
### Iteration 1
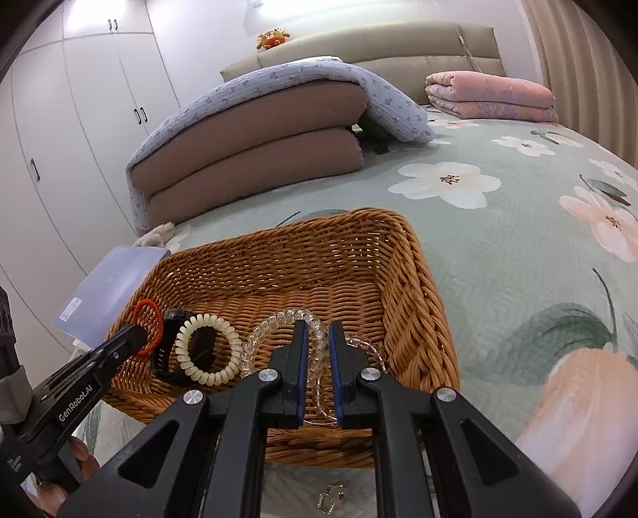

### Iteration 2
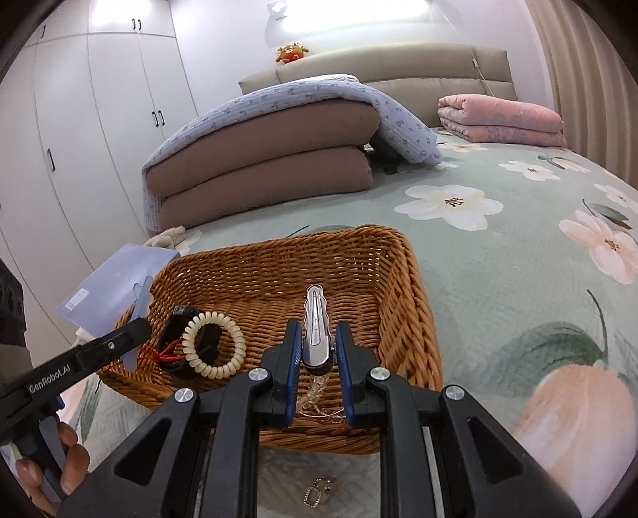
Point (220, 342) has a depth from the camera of 0.209 m.
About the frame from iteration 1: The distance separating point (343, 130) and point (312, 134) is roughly 0.071 m.
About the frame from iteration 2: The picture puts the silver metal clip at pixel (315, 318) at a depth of 0.125 m.
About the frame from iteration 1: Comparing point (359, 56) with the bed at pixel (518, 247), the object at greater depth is point (359, 56).
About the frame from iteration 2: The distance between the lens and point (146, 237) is 1.179 m.
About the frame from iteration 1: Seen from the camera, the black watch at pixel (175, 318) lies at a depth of 0.173 m.
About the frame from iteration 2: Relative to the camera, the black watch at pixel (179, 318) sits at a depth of 0.193 m.
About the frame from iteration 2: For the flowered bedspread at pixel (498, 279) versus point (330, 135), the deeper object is point (330, 135).
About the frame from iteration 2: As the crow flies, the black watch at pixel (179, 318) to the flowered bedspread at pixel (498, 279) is 0.318 m.
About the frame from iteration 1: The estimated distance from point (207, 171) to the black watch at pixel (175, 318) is 0.451 m.
